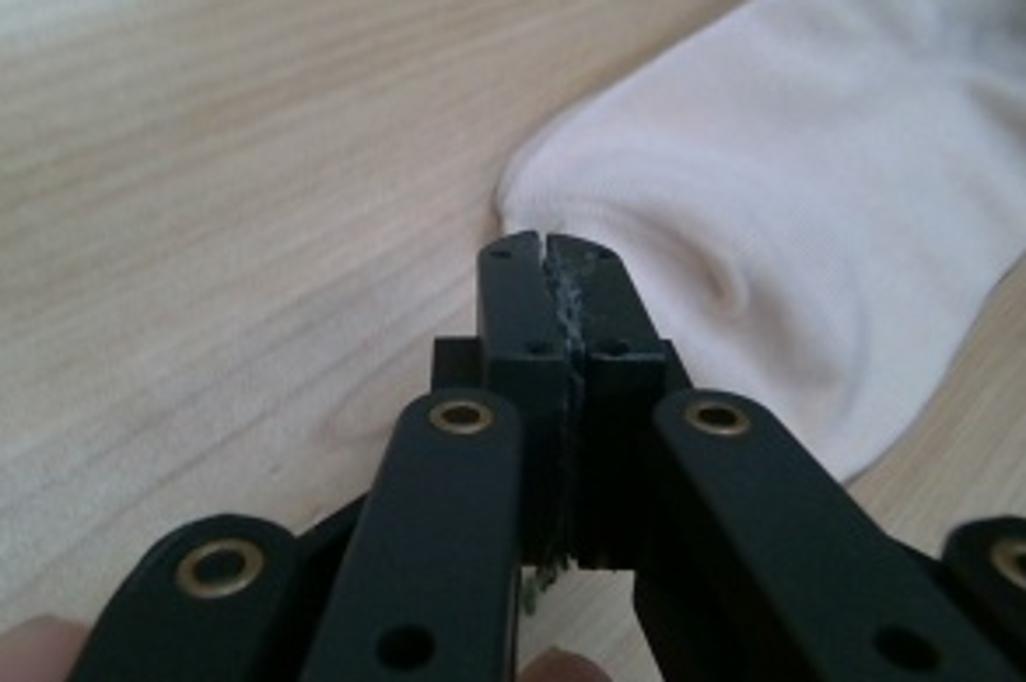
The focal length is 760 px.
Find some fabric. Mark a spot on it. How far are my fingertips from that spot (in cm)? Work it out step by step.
Where the fingertips would meet: pixel (534, 330), depth ≈ 11.2 cm
Fabric: pixel (817, 173), depth ≈ 17.0 cm
Ahead = object depth - fingertip depth = 17.0 - 11.2 = 5.8 cm
Right of the fingertips ≈ 6.9 cm
Down from the fingertips ≈ -3.2 cm
Straight-line distance = √(ahead² + right² + down²) = √(5.8² + 6.9² + (-3.2)²) = 9.6 cm
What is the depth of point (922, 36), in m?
0.196
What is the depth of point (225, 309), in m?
0.110
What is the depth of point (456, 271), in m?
0.127
